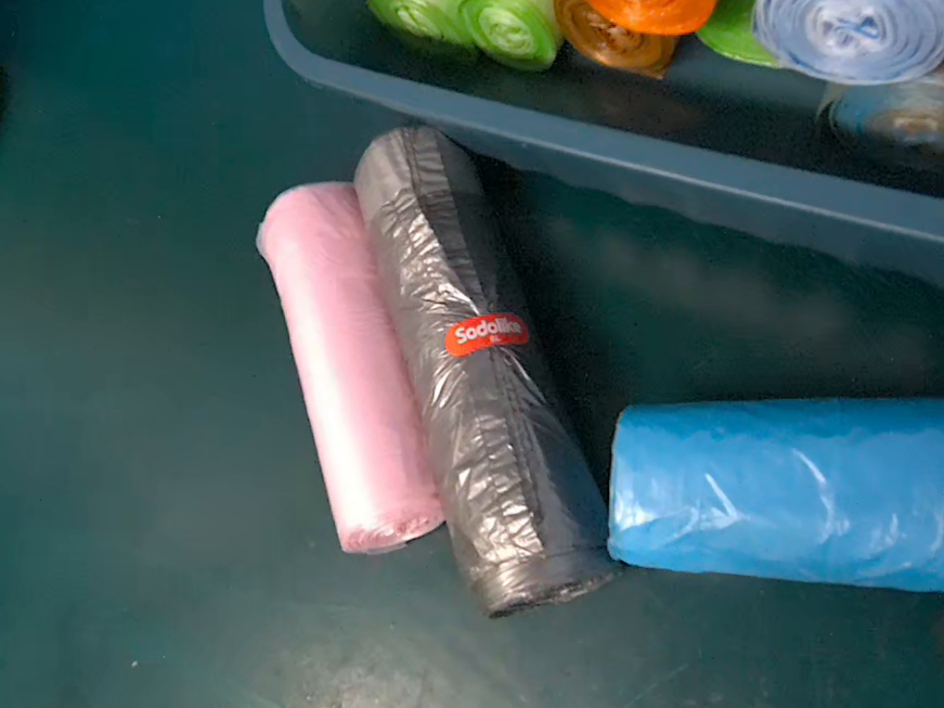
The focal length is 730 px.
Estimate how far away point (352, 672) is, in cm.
26.6
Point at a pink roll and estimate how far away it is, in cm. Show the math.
Position in the image: (317, 242)
Edges: (298, 188), (399, 546)
Span in the image = √((399 − 298)² + (546 − 188)²) = 372 px
True span ≈ 13.1 cm
Distance = focal length × true span / span in the image = 730 × 13.1 / 372 = 25.7 cm
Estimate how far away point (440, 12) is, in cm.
26.4
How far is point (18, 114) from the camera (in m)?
0.468
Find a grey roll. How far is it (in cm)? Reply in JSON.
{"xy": [519, 490], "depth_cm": 20.5}
